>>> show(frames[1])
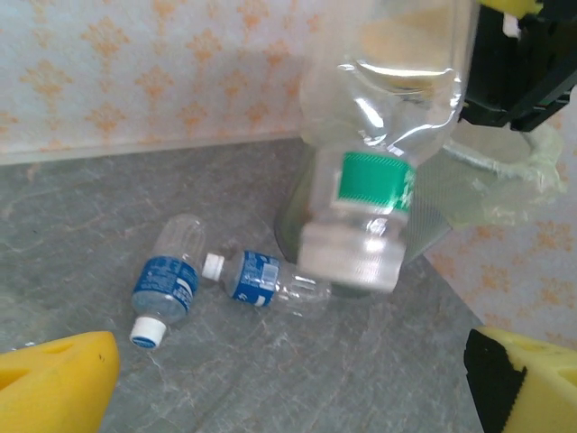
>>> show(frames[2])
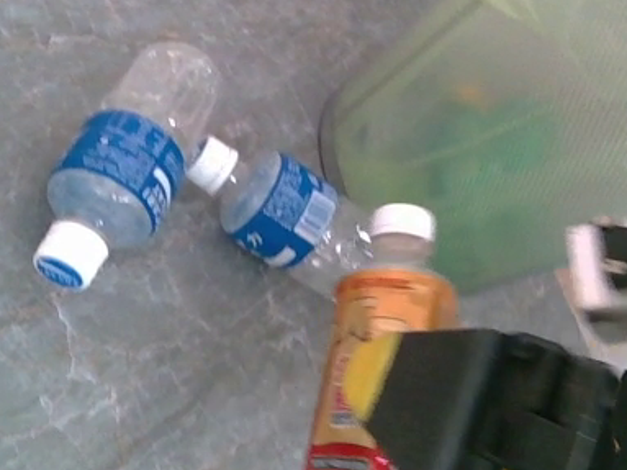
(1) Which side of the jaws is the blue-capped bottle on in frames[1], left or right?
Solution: Left.
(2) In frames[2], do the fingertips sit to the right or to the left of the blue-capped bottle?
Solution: Right.
